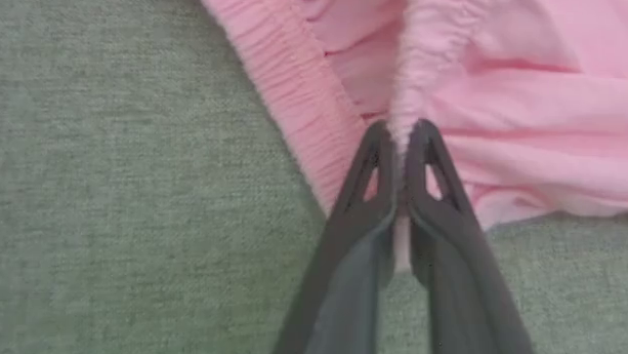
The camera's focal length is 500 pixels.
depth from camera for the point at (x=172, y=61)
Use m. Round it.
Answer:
Approx. 0.13 m.
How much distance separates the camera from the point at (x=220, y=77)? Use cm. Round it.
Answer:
Approx. 13 cm.
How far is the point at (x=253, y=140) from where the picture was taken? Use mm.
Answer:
Approx. 132 mm.
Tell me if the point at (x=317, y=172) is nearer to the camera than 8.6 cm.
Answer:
No.
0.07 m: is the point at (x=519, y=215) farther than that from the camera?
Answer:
Yes.
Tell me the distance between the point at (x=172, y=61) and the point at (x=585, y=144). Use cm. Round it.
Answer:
Approx. 12 cm.
